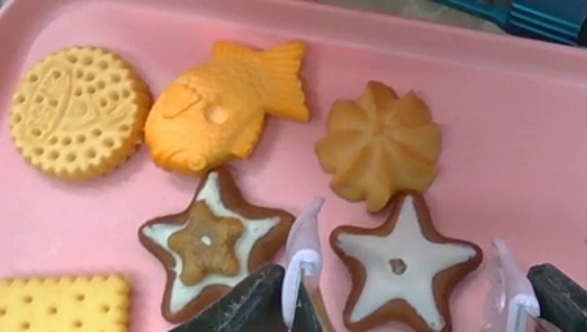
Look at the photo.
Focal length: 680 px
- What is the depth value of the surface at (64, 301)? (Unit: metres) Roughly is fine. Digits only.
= 0.23
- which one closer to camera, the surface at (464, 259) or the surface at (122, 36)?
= surface at (464, 259)
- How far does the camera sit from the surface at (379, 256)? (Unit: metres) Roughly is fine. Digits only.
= 0.22
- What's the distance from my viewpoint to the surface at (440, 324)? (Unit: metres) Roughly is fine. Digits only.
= 0.21
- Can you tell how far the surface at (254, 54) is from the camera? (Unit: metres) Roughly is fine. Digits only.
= 0.24
